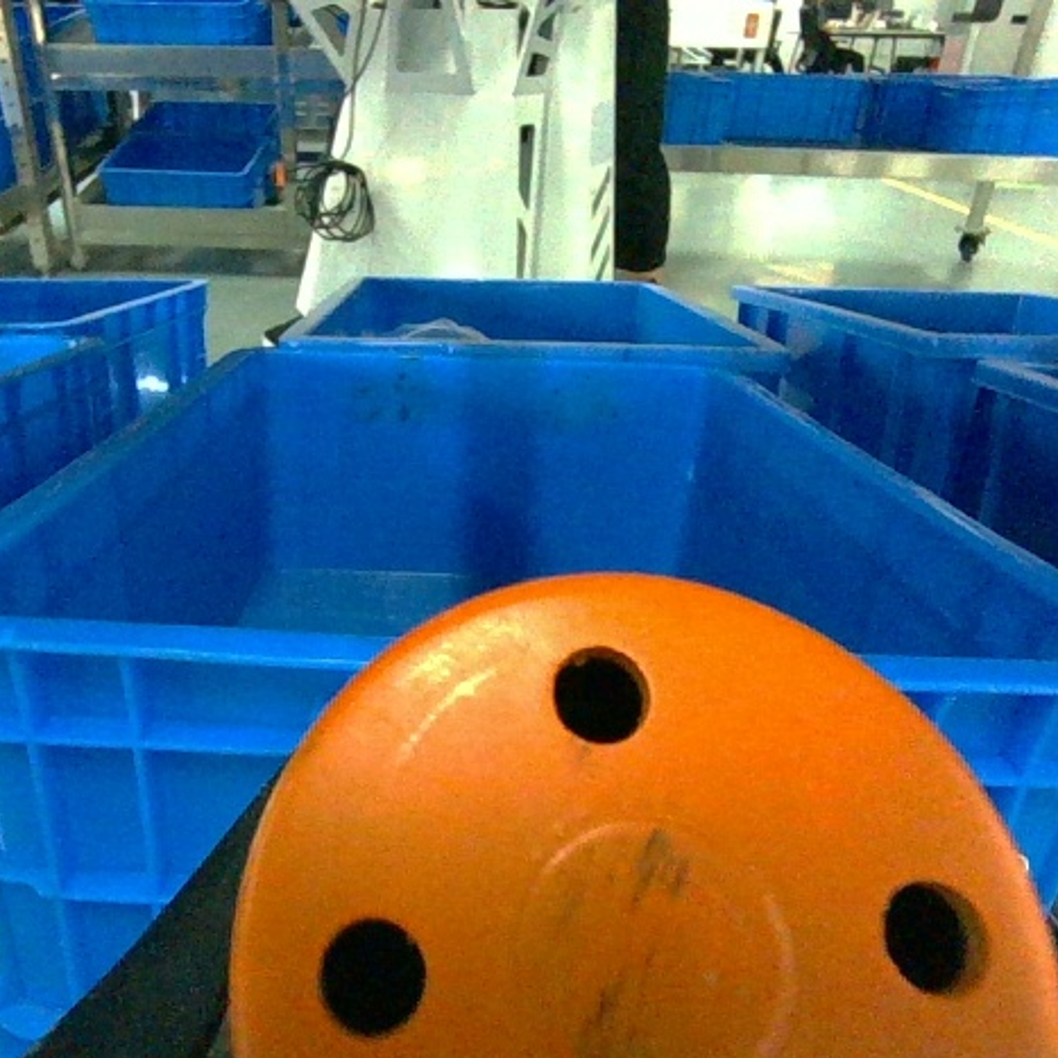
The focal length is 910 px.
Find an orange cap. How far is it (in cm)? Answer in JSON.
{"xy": [619, 832], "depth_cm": 6.5}
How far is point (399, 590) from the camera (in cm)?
61.9
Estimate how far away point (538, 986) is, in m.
0.06
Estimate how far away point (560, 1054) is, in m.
0.06
